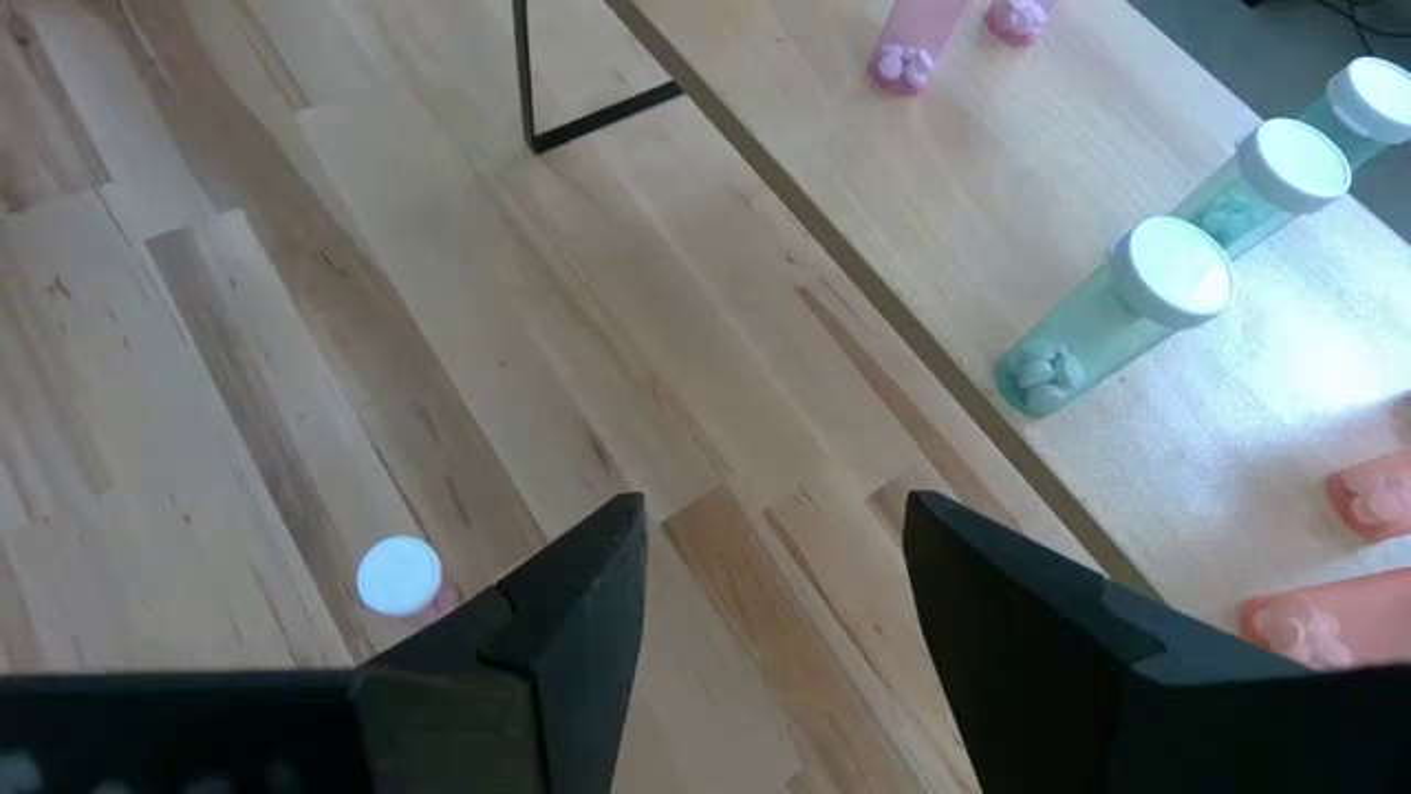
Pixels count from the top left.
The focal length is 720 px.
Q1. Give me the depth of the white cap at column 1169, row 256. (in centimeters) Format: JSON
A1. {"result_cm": 15.6}

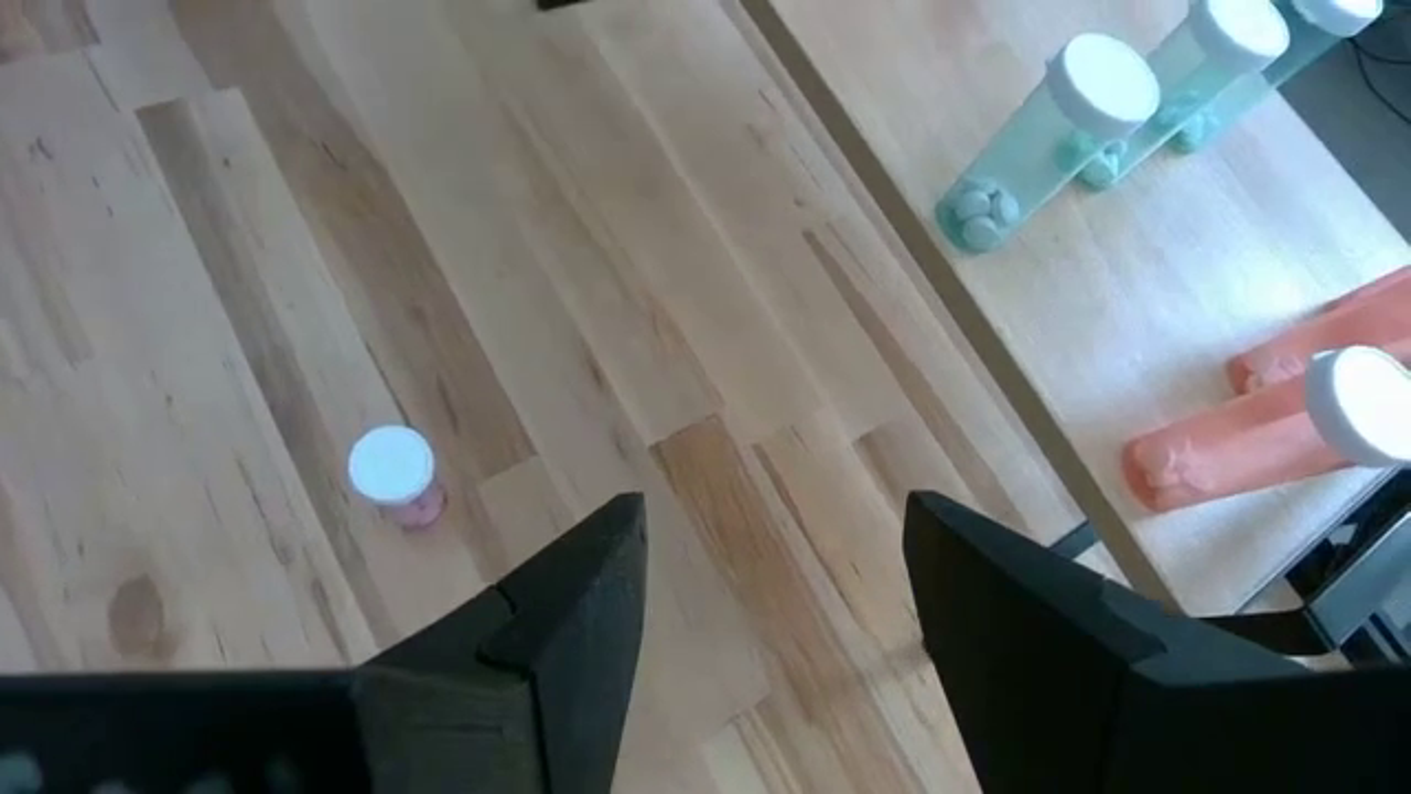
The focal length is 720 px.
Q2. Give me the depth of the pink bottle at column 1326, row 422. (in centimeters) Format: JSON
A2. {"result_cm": 15.0}

